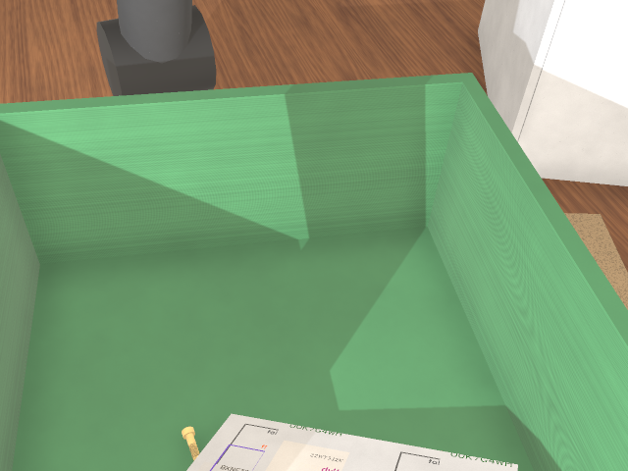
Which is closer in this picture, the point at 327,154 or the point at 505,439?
the point at 505,439

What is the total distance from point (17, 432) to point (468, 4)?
2.838 feet

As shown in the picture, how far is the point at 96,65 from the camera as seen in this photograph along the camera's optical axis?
2.807 feet

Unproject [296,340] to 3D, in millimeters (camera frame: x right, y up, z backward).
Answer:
(-15, -89, -562)

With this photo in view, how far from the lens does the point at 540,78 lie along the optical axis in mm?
651

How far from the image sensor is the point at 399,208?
642mm

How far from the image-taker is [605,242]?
640 mm

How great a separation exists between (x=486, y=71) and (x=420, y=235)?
1.065 feet

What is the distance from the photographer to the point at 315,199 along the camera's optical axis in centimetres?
61.3

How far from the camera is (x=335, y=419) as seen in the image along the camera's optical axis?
0.512m

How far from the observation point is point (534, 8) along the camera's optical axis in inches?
26.25

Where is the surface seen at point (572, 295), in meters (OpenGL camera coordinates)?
(0.161, -0.037, -0.418)

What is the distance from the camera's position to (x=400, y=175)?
24.07 inches

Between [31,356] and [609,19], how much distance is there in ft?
1.904

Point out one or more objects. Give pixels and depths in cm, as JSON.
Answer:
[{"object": "bolt", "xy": [190, 441], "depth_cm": 48.4}]

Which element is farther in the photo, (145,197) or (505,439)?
(145,197)

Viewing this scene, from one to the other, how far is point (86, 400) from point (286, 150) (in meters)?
0.259
